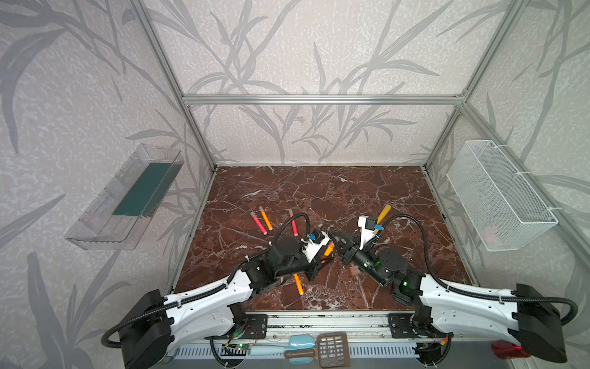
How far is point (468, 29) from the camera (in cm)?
79.2
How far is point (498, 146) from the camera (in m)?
0.78
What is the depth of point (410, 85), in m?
0.95
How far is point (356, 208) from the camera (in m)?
1.06
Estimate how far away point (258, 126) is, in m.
1.09
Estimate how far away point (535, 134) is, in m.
0.69
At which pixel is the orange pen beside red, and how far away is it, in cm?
(261, 208), 105.0 cm
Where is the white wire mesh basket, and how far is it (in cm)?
(507, 210), 63.4 cm
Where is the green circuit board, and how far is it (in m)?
(228, 349), 0.733 m
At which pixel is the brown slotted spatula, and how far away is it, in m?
(332, 350), 0.715 m
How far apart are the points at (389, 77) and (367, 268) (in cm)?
75.4
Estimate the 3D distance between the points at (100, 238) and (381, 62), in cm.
108.4
